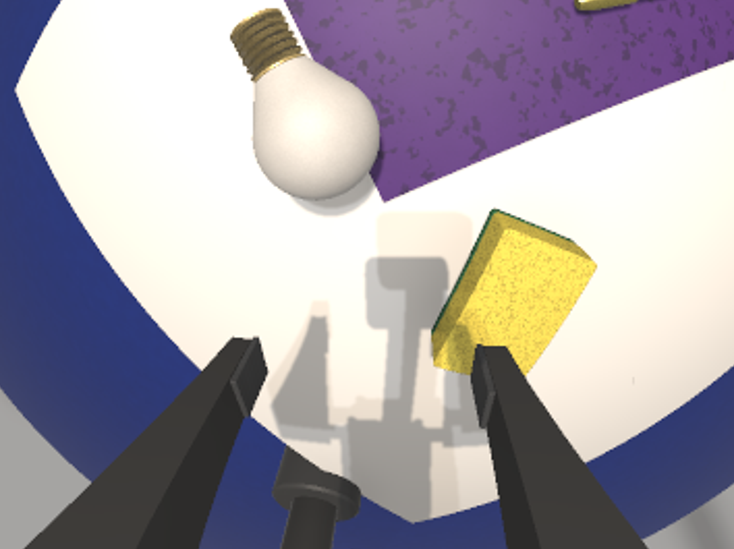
Current distance from fingertips to the sponge @ (511, 293)?

0.094 m

Quick sanity check: is the bulb @ (303, 114) closer than 0.06 m to the end effector tips? Return a boolean.

false

How far apart sideways are the gripper tips and the spot at (316, 415), and in what direction?

left: 0.057 m

Which way must you shift to be aligned with the spot at (529, 291): left or right?

right

In the wrist-mounted camera's frame, is an up or a down shift needed to point at the spot at (316, 415)?

down

